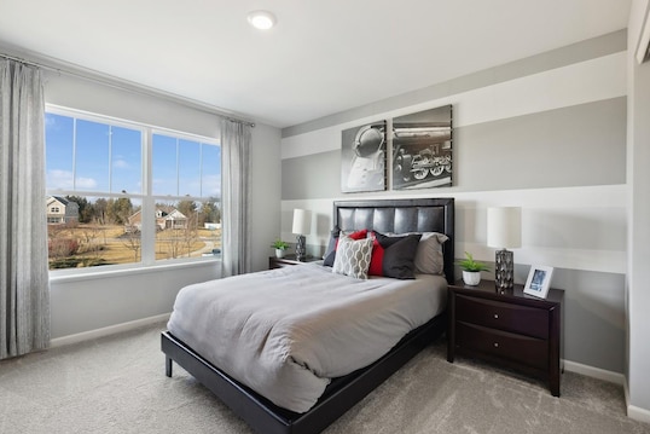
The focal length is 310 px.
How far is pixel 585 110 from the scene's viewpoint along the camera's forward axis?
2.36 meters

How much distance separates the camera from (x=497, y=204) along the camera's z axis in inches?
109

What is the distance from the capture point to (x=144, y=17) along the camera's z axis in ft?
7.19

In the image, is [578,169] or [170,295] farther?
[170,295]

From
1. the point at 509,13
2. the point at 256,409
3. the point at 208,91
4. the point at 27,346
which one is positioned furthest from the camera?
the point at 208,91

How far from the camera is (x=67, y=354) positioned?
2.72m

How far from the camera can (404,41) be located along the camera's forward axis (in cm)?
244

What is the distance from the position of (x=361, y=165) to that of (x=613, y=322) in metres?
2.71

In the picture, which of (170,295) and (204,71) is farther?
(170,295)

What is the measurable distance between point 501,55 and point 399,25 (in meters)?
1.04

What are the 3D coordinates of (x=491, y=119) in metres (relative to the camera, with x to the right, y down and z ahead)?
(1.55, -0.91, 2.82)

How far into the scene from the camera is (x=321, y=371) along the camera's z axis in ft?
5.10

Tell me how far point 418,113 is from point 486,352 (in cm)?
239

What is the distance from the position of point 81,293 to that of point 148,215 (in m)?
1.00

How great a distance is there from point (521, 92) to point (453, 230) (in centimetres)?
135

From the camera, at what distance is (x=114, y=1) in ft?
6.71

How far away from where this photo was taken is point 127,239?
11.4ft

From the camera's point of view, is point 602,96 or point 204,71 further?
point 204,71

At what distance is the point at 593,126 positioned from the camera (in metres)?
2.32

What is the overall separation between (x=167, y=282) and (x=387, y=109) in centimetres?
331

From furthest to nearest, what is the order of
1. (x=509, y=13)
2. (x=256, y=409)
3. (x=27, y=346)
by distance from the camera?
(x=27, y=346)
(x=509, y=13)
(x=256, y=409)

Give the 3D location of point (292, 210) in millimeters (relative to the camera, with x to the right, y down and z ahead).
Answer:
(-486, -88, 4711)

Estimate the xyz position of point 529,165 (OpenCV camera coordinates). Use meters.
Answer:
(1.78, -0.45, 2.62)
